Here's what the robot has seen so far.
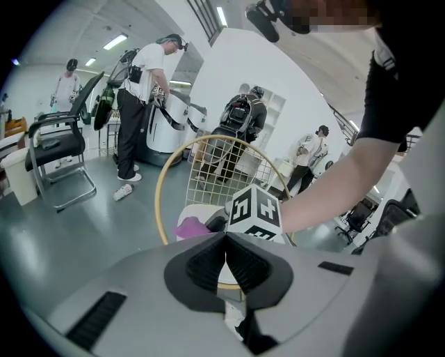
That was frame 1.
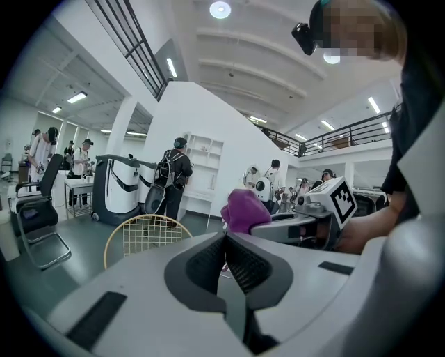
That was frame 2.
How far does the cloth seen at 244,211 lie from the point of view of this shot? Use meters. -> 0.16
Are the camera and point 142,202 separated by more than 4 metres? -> no
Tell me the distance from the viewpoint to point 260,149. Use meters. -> 2.67
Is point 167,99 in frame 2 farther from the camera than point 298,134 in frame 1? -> yes
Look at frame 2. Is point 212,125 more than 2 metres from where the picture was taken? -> yes
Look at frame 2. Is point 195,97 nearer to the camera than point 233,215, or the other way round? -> point 233,215
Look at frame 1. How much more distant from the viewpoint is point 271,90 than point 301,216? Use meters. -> 1.52
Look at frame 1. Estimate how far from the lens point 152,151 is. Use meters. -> 1.24
